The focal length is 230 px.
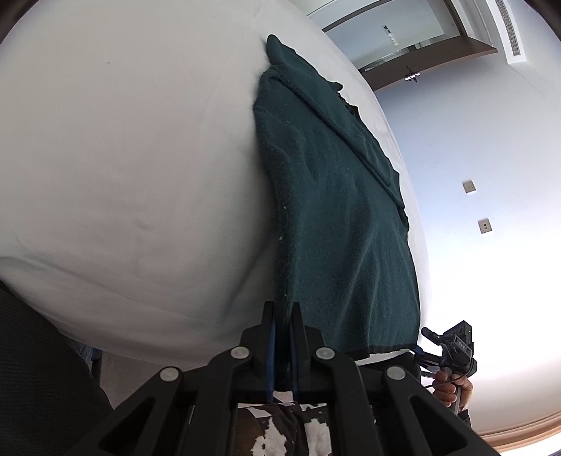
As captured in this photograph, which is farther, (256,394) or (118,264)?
(118,264)

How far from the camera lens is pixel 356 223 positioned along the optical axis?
24.5cm

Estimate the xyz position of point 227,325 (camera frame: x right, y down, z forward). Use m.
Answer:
(-0.029, 0.052, 0.115)

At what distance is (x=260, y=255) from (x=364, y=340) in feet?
0.415

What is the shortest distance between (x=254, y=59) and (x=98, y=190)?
0.805ft

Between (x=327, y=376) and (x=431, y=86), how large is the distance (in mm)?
2396

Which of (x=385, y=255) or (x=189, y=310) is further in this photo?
(x=385, y=255)

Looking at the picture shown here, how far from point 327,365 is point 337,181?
0.211m

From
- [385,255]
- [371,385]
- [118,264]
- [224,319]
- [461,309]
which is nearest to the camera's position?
[371,385]

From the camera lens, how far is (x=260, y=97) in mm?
202

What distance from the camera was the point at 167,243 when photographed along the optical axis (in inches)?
4.08

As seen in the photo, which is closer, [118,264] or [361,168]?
[118,264]

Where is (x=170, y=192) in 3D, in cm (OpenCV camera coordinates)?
(-5.8, -2.0, 11.2)

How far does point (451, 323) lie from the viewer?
1006 mm

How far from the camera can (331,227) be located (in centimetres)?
21.0

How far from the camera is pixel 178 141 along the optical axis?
123 mm

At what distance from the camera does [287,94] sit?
24.5 centimetres

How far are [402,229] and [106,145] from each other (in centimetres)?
48.6

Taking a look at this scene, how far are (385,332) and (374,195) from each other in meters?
0.206

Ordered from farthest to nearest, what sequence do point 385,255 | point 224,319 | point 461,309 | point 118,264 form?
point 461,309 → point 385,255 → point 224,319 → point 118,264

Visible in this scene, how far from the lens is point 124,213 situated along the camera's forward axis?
9.0 cm

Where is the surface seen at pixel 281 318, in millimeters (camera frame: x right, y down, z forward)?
(0, 44, 107)

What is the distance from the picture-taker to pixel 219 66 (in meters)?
0.176
